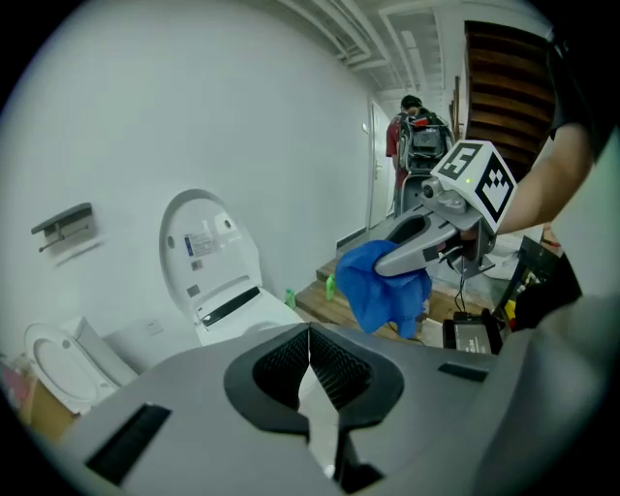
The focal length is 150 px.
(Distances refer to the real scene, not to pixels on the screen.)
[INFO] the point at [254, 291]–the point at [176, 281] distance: 35.6 cm.
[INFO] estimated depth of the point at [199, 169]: 54.7 cm.
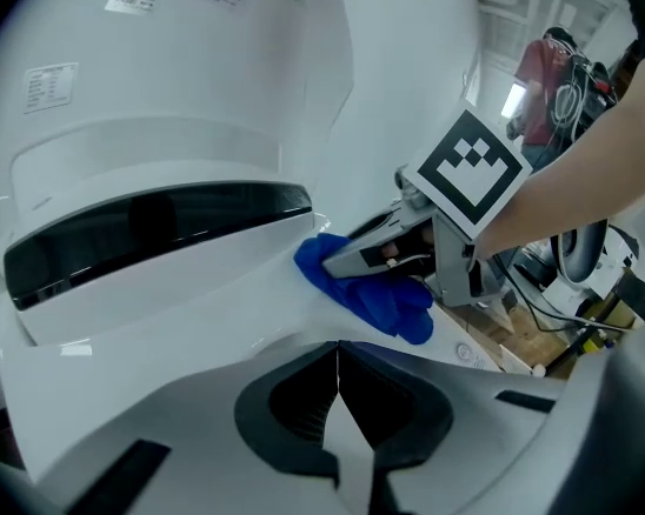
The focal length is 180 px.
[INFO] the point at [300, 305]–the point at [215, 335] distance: 8.2 cm.
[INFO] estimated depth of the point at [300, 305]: 17.6 cm.
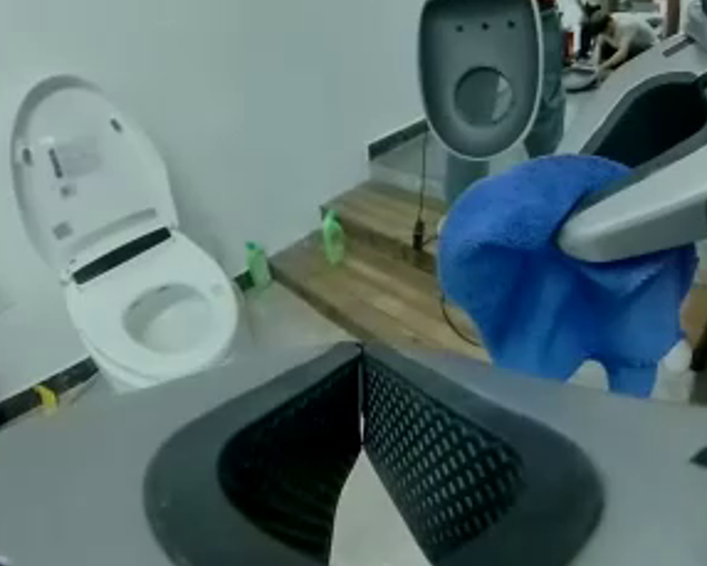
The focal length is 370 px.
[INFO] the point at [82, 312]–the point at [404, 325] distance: 94.3 cm.
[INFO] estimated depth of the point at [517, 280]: 16.5 cm.
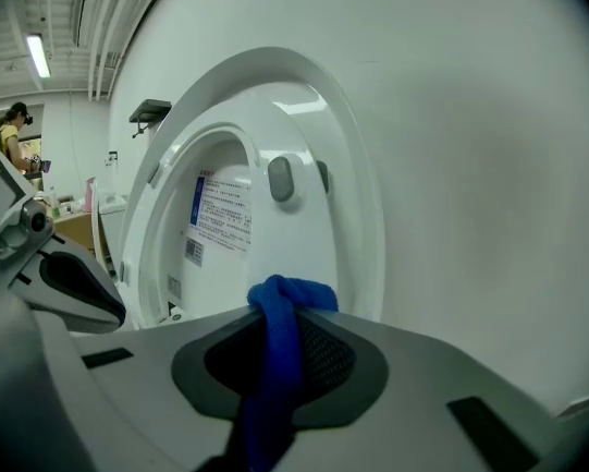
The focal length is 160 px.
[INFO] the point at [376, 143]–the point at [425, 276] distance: 18.7 cm.
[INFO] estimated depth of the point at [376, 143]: 18.4 cm.
